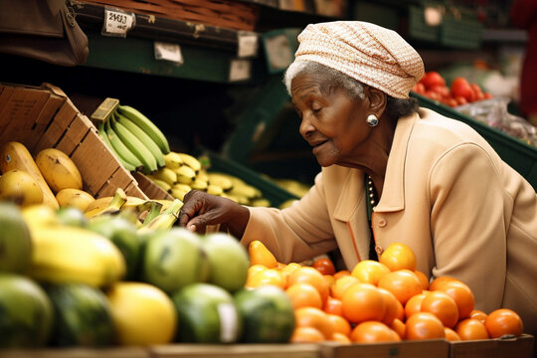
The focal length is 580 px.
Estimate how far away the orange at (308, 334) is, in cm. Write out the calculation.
Edge pixels: (291, 339), (325, 339)
Actual size ≈ 8.2 cm
Size in pixels = 325 − 291 = 34 px
Depth = focal length × actual size / size in pixels = 580 × 8.2 / 34 = 139.9 cm
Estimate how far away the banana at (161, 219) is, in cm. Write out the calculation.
Edge pixels: (145, 229), (181, 201)
Actual size ≈ 17.8 cm
Size in pixels = √((181 − 145)² + (229 − 201)²) = 46 px
Depth = focal length × actual size / size in pixels = 580 × 17.8 / 46 = 224.4 cm
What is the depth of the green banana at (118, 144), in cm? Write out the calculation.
Edge pixels: (104, 125), (139, 167)
Actual size ≈ 29.7 cm
Size in pixels = √((139 − 104)² + (167 − 125)²) = 55 px
Depth = focal length × actual size / size in pixels = 580 × 29.7 / 55 = 313.2 cm
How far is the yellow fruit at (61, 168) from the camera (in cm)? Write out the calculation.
Edge pixels: (47, 148), (70, 188)
Actual size ≈ 21.6 cm
Size in pixels = √((70 − 47)² + (188 − 148)²) = 46 px
Depth = focal length × actual size / size in pixels = 580 × 21.6 / 46 = 272.3 cm
